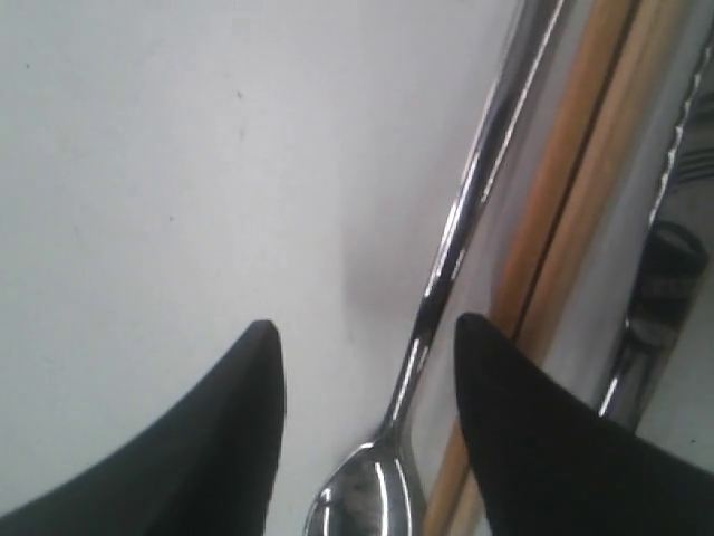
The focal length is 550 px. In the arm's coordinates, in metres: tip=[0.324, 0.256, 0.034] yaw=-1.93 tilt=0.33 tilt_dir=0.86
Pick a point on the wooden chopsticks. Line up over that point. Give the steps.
Wooden chopsticks: pixel (579, 190)
Where the gripper would land: (391, 351)
Gap right in the picture ≈ 0.042 m
Gap up in the picture ≈ 0.046 m
Picture right, in the arm's axes = (cos(yaw), sin(yaw)) = (cos(-1.93), sin(-1.93)) = (-0.352, -0.936)
Picture up, in the arm's axes = (-sin(yaw), cos(yaw)) = (0.936, -0.352)
Move = gap right · picture right + gap up · picture up = 0.042 · (-0.352, -0.936) + 0.046 · (0.936, -0.352) = (0.028, -0.056) m
Target = tip + move = (0.324, 0.256) + (0.028, -0.056) = (0.352, 0.200) m
Distance to move = √(0.028² + (-0.056)²) = 0.063 m
Already lined up (within 0.02 m)? 0.063 ≥ 0.02, so no
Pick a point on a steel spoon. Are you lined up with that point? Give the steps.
Steel spoon: pixel (446, 257)
Where the gripper would land: (391, 351)
Gap right in the picture ≈ 0.013 m
Gap up in the picture ≈ 0.027 m
Picture right, in the arm's axes = (cos(yaw), sin(yaw)) = (cos(-1.93), sin(-1.93)) = (-0.352, -0.936)
Picture up, in the arm's axes = (-sin(yaw), cos(yaw)) = (0.936, -0.352)
Move = gap right · picture right + gap up · picture up = 0.013 · (-0.352, -0.936) + 0.027 · (0.936, -0.352) = (0.021, -0.022) m
Target = tip + move = (0.324, 0.256) + (0.021, -0.022) = (0.345, 0.234) m
Distance to move = √(0.021² + (-0.022)²) = 0.030 m
Lined up (within 0.02 m)? 0.030 ≥ 0.02, so no
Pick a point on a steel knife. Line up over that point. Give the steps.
Steel knife: pixel (673, 151)
Where the gripper would land: (391, 351)
Gap right in the picture ≈ 0.057 m
Gap up in the picture ≈ 0.055 m
Picture right, in the arm's axes = (cos(yaw), sin(yaw)) = (cos(-1.93), sin(-1.93)) = (-0.352, -0.936)
Picture up, in the arm's axes = (-sin(yaw), cos(yaw)) = (0.936, -0.352)
Move = gap right · picture right + gap up · picture up = 0.057 · (-0.352, -0.936) + 0.055 · (0.936, -0.352) = (0.031, -0.073) m
Target = tip + move = (0.324, 0.256) + (0.031, -0.073) = (0.355, 0.183) m
Distance to move = √(0.031² + (-0.073)²) = 0.079 m
Already lined up (within 0.02 m)? 0.079 ≥ 0.02, so no
